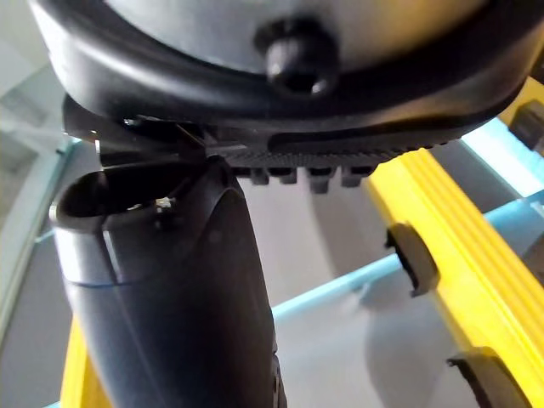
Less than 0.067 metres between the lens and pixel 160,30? Yes.
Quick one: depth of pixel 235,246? It's about 0.070 metres away.
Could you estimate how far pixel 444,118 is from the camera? 0.059 metres, roughly.
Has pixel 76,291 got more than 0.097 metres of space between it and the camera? No.
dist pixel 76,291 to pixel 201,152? Close to 0.042 metres.
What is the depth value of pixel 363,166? Pixel 363,166 sits about 0.087 metres away.
